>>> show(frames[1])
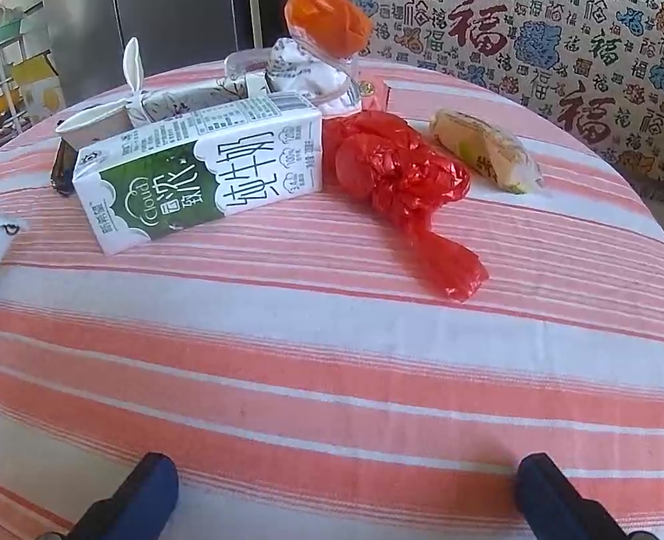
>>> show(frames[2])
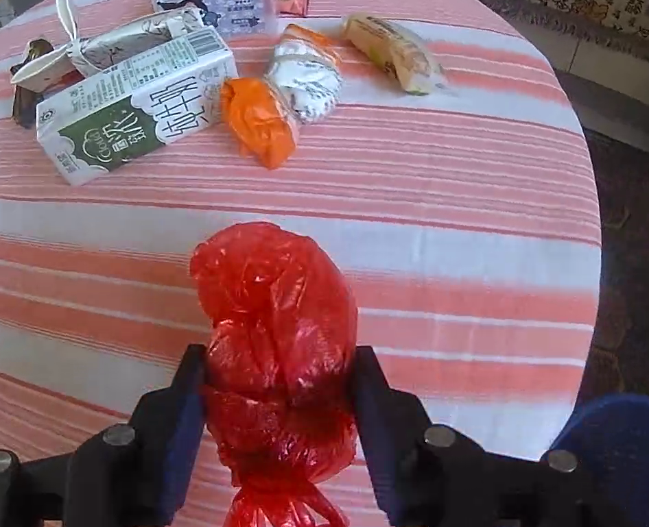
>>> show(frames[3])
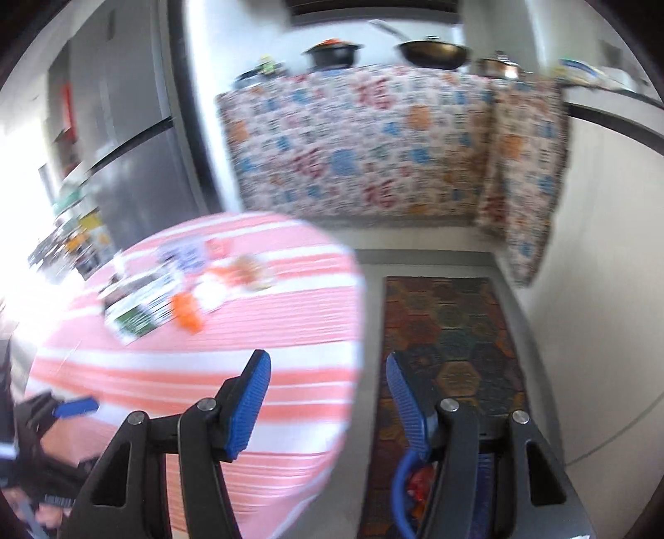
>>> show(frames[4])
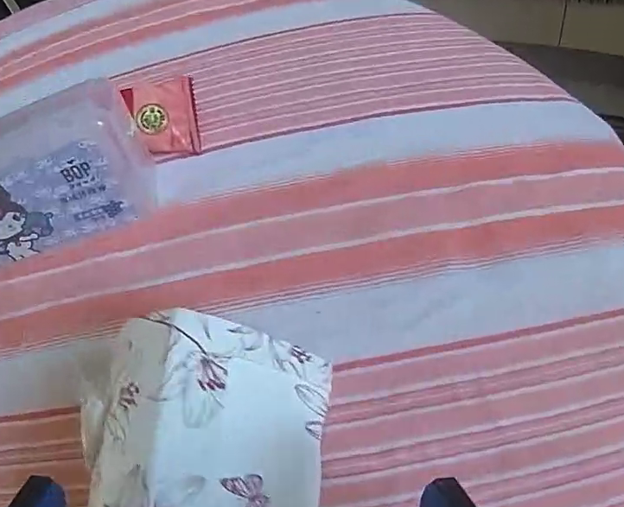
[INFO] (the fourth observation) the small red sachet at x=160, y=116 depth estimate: 8.9 inches
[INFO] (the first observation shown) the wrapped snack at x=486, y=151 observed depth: 8.9 inches
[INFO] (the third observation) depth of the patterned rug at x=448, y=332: 31.1 inches
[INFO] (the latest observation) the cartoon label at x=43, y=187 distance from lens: 7.2 inches
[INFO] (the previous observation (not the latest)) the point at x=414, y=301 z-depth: 36.5 inches
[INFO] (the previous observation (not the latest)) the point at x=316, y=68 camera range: 32.1 inches
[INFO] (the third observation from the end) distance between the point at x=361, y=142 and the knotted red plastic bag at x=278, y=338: 6.4 inches
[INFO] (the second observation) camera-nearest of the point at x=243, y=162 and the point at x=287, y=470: the point at x=287, y=470
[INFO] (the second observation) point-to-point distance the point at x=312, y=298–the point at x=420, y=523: 2.3 inches
